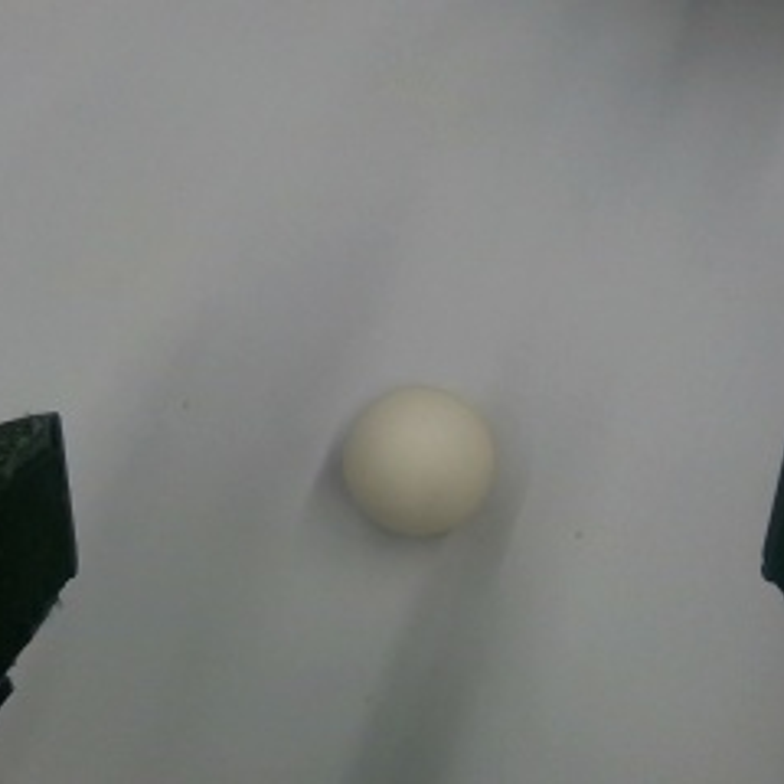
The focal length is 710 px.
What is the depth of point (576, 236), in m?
0.243
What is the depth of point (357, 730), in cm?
18.9
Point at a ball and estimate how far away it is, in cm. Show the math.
Pixel: (416, 458)
Edges: (364, 406), (472, 515)
Size in the image = √((472 − 364)² + (515 − 406)²) = 153 px
Physical size ≈ 4.0 cm
Depth = focal length × physical size ÷ size in the image = 710 × 4.0 ÷ 153 = 18.6 cm
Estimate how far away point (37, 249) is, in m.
0.268
